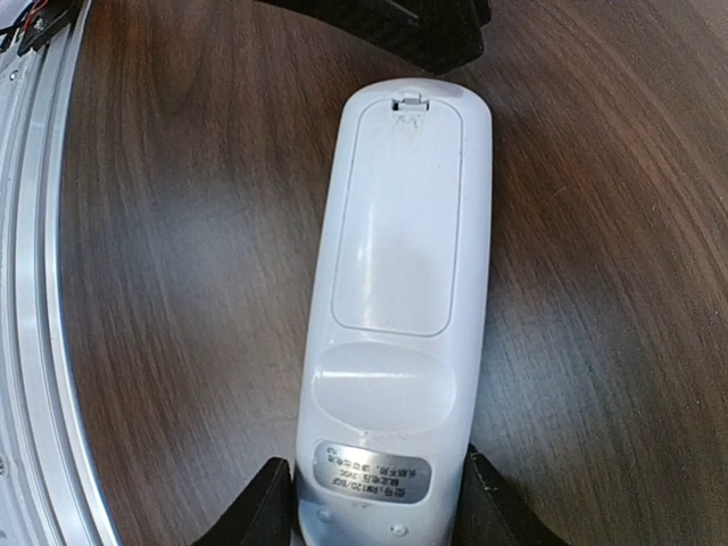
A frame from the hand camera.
distance from the spot at pixel (411, 365) to the spot at pixel (160, 256)? Measure in cm. Round it. roughly 10 centimetres
The spot at pixel (160, 256) is how far from the camera? Measure in cm. Round it. roughly 12 centimetres
Camera-to-spot at pixel (251, 455) range? Measure in cm. Round it. roughly 10 centimetres
